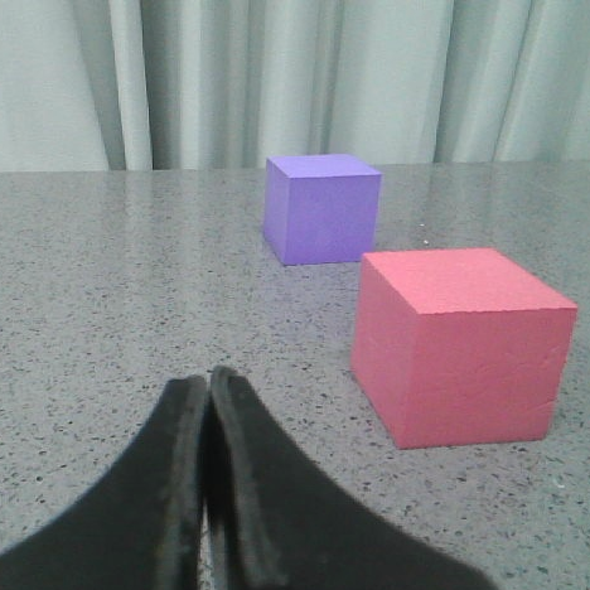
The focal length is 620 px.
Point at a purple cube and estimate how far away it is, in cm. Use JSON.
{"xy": [322, 206], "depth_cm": 39.4}
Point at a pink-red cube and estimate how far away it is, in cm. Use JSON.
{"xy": [460, 343], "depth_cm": 22.3}
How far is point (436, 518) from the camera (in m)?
0.21
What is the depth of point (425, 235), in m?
0.46
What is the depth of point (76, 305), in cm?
35.2
